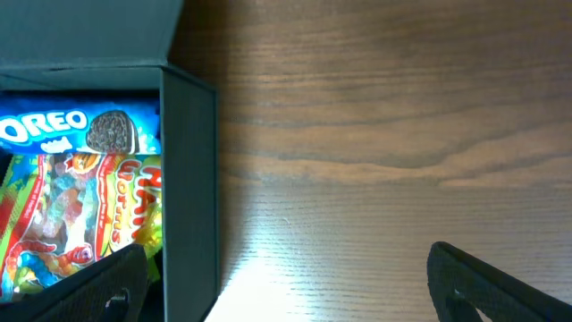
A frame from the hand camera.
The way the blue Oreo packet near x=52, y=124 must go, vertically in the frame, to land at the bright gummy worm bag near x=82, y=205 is down.
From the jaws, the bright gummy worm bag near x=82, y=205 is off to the left as seen in the photo.
